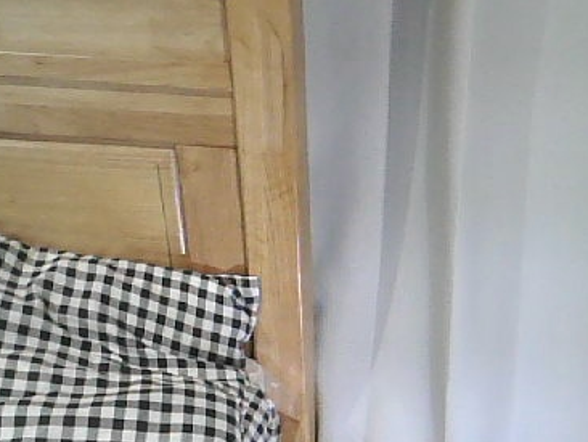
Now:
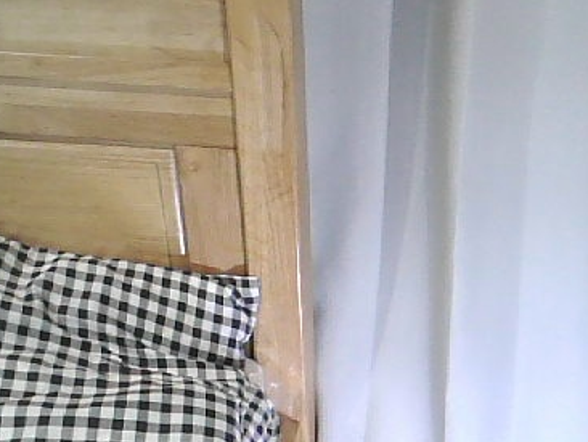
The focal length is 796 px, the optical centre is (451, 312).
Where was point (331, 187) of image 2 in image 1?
[332, 187]
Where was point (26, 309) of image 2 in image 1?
[27, 308]
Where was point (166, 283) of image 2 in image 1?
[166, 283]
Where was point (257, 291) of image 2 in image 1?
[258, 291]
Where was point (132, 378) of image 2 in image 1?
[133, 378]
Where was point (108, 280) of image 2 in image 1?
[108, 280]
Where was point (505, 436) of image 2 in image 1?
[505, 436]
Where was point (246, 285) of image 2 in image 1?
[246, 284]
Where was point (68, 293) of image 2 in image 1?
[68, 292]
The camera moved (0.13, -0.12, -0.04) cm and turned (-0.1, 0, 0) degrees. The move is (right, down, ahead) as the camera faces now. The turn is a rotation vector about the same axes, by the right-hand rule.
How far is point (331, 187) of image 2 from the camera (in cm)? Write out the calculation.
In image 1: (332, 187)
Lens distortion: small
With the camera's turn undone = (332, 187) rotated by (0.1, 0, 0) degrees = (332, 186)
Shift in x = 332 - 331 = 1 px, too small to triangulate
Depth: about 96.6 cm
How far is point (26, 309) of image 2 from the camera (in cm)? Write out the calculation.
In image 1: (27, 308)
Lens distortion: small
With the camera's turn undone = (27, 308) rotated by (0.1, 0, 0) degrees = (27, 307)
Shift in y = 307 - 309 = -2 px, too small to triangulate
Depth: about 82.4 cm
